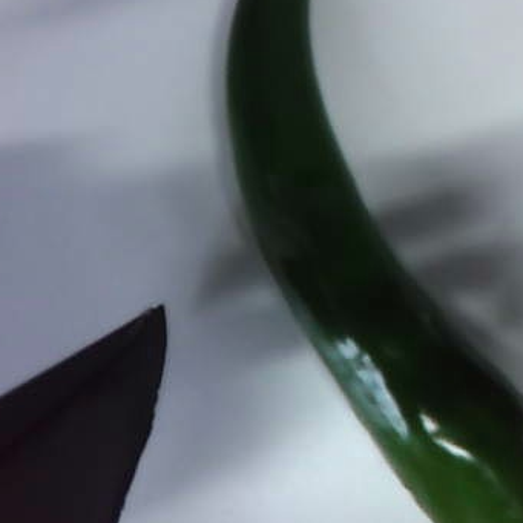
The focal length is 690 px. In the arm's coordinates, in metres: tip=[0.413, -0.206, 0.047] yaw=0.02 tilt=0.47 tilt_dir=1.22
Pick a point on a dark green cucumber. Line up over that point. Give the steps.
Dark green cucumber: pixel (296, 157)
Where the gripper would land: (354, 328)
Offset right in the picture ≈ -0.011 m
Offset up in the picture ≈ 0.032 m
Picture right, in the arm's axes = (cos(yaw), sin(yaw)) = (cos(0.02), sin(0.02)) = (1.000, 0.020)
Picture up, in the arm's axes = (-sin(yaw), cos(yaw)) = (-0.020, 1.000)
Move = offset right * picture right + offset up * picture up = -0.011 * (1.000, 0.020) + 0.032 * (-0.020, 1.000) = (-0.012, 0.032) m
New position = tip + move = (0.413, -0.206) + (-0.012, 0.032) = (0.401, -0.174) m
Length of the move = sqrt((-0.012)^2 + 0.032^2) = 0.034 m
Lined up already (within 0.02 m)? 0.034 >= 0.02, so no
